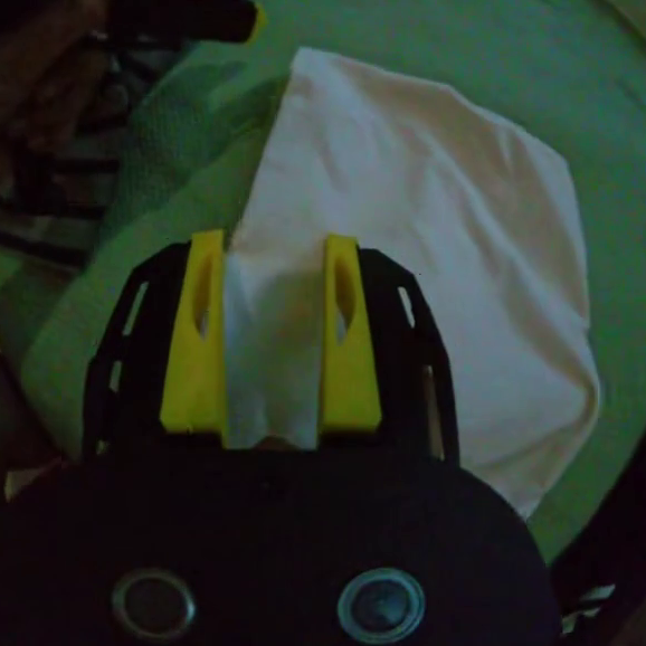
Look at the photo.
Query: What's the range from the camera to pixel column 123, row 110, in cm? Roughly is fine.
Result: About 19 centimeters.
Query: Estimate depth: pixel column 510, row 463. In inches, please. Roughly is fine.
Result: About 9 inches.
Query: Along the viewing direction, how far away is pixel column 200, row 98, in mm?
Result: About 220 millimeters.
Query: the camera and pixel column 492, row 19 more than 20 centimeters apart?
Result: Yes.
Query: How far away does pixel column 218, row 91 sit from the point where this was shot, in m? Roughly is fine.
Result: About 0.22 meters.
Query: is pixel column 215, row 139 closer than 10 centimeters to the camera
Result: No.
